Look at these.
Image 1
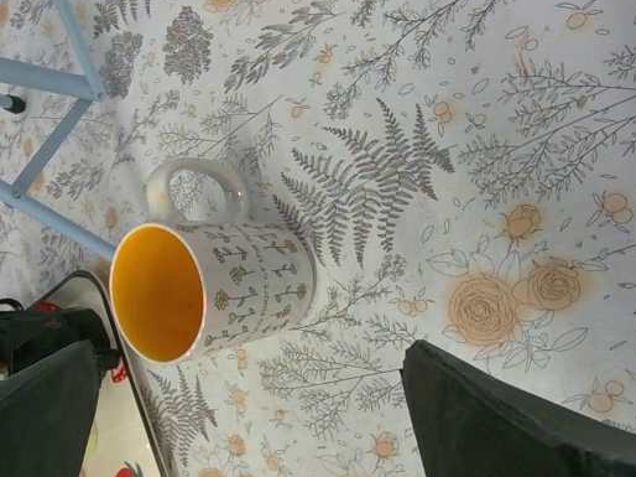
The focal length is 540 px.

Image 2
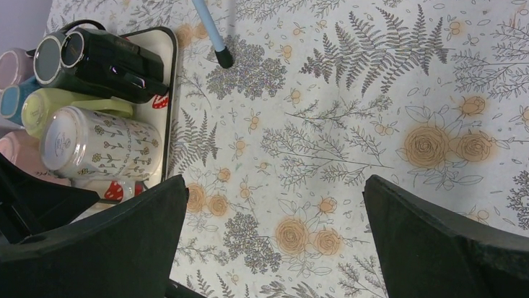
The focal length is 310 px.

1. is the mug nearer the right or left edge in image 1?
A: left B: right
A
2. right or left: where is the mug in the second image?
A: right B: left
B
